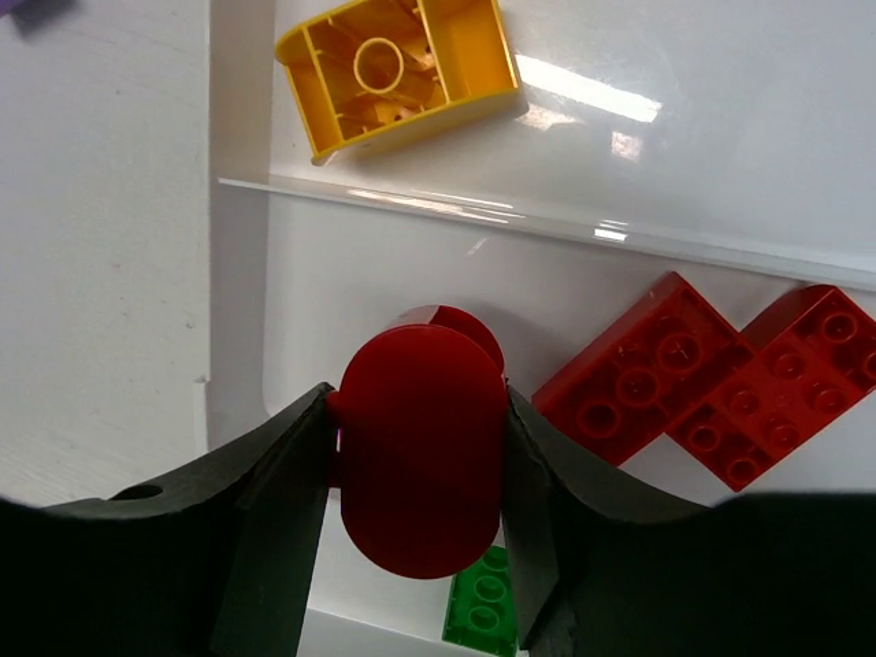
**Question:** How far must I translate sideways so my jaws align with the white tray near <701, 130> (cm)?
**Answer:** Maybe 8.5 cm right.

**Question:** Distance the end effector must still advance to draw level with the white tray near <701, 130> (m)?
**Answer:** 0.067 m.

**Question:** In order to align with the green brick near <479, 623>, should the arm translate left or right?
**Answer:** right

